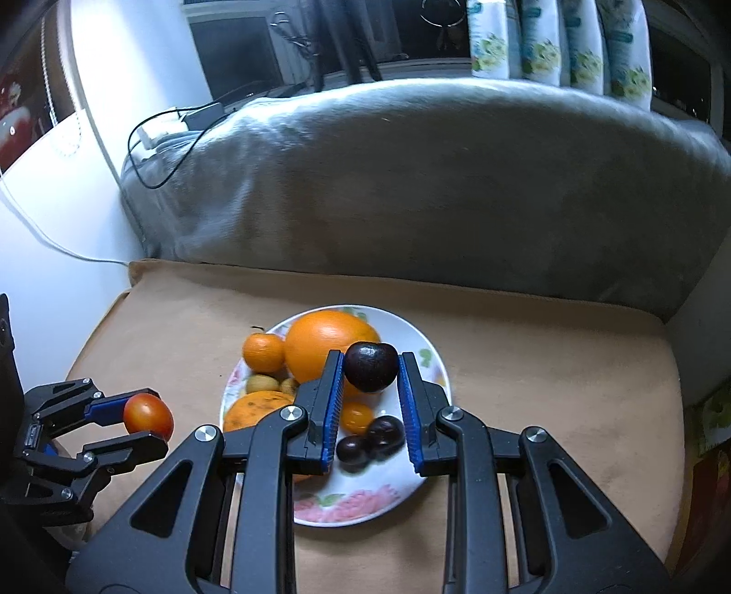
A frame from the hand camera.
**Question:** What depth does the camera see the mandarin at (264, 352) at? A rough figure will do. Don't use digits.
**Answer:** Twenty centimetres.

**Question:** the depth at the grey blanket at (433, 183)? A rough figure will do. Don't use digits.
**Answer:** Nineteen centimetres.

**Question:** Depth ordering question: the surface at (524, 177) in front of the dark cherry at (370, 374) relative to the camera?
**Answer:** No.

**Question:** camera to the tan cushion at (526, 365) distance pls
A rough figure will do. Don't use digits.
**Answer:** Nineteen centimetres.

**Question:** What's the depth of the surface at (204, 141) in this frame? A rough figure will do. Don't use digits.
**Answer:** Twenty-four centimetres.

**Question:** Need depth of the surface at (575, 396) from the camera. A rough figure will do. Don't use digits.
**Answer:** Sixteen centimetres.

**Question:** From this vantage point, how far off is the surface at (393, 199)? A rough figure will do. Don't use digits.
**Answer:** Twenty-one centimetres.

